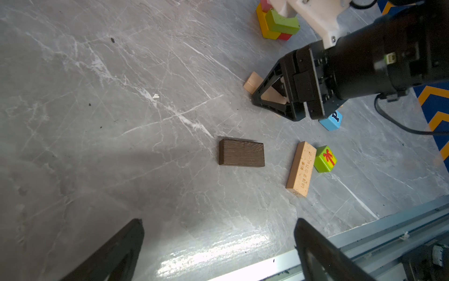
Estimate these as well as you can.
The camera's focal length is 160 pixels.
I want to know how far the green cube is from the camera.
Answer:
That's 24.2 centimeters.
The dark brown block length?
Answer:
Roughly 6.2 centimeters.
Which of these two is further from the camera: the dark brown block, the wood block tower?
Answer:
The wood block tower is deeper.
If you measured straight from the green cube seen at (325, 159) to the wood block tower seen at (276, 24) with a ruler, what would you get?
Answer:
22.4 centimeters or so.
